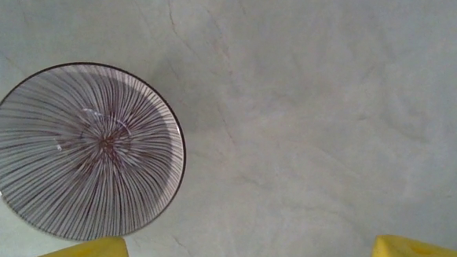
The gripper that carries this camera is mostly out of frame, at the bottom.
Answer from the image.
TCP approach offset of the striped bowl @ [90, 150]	13.3 cm
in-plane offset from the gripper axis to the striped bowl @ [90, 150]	Left by 11.7 cm, down by 3.8 cm
